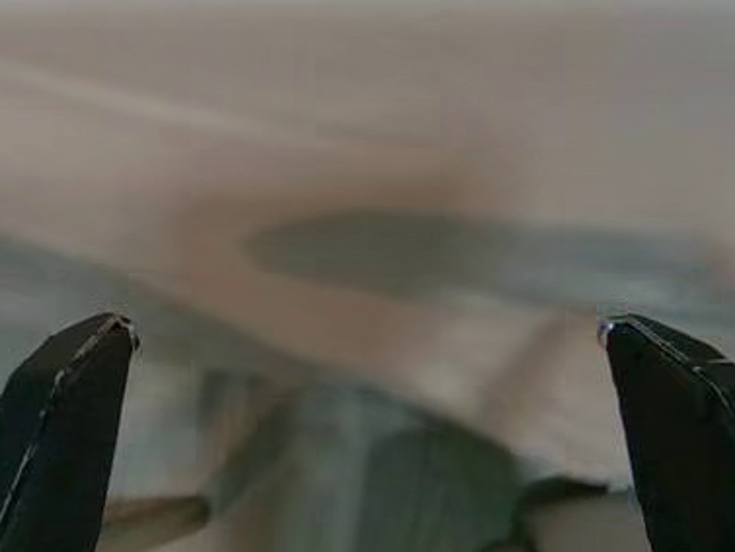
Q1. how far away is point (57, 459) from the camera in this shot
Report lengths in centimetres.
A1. roughly 8 centimetres

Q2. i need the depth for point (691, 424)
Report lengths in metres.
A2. roughly 0.09 metres

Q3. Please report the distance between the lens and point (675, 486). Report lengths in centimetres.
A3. roughly 9 centimetres

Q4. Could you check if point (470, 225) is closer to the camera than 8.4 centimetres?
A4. nope

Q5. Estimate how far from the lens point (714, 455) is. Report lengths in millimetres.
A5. roughly 85 millimetres

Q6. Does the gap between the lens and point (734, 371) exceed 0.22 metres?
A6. nope

